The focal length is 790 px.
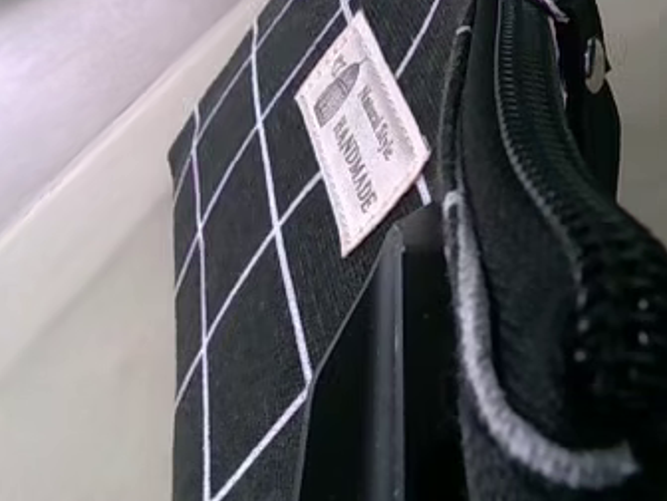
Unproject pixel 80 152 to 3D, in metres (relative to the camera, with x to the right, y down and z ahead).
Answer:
(-0.081, -0.032, 0.256)

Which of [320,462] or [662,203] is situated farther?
[662,203]

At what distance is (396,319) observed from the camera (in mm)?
76

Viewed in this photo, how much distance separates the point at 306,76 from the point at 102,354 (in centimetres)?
8.0

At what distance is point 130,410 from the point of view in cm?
17.1

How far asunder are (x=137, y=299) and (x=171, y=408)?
0.037 meters

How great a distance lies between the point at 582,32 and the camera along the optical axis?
0.309 ft

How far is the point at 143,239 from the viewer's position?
0.695ft

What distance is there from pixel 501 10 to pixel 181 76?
20.0 centimetres

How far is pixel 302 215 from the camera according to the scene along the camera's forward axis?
140 millimetres

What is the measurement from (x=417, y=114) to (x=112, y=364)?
101 mm

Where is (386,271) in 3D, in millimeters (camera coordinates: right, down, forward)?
(6, 2, 87)

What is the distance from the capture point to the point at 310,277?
5.17 inches

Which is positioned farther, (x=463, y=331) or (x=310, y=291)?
(x=310, y=291)

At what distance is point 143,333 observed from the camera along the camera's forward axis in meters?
0.187

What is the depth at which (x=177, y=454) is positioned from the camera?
0.508ft

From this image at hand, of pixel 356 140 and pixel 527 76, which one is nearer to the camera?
pixel 527 76

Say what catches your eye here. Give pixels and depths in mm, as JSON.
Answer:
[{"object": "zipper", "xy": [554, 215], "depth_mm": 62}]
